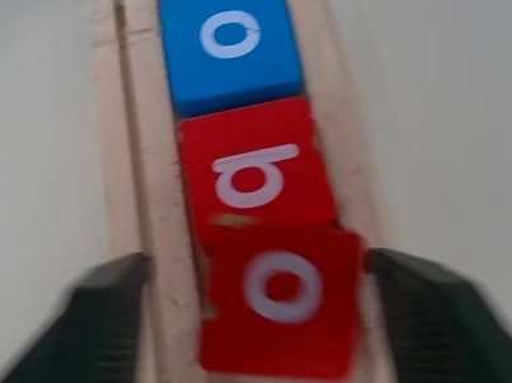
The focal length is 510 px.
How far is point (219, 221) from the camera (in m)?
0.113
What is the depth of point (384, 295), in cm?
10.3
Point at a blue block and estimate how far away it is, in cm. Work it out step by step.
Position in the image: (231, 50)
Edges: (166, 58), (291, 32)
Apparent size = sqrt((291 - 166)^2 + (58 - 32)^2) = 128 px
Physical size: about 3.2 cm
Distance = focal length * physical size / apparent size = 510 * 3.2 / 128 = 12.8 cm
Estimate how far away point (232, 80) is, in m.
0.124
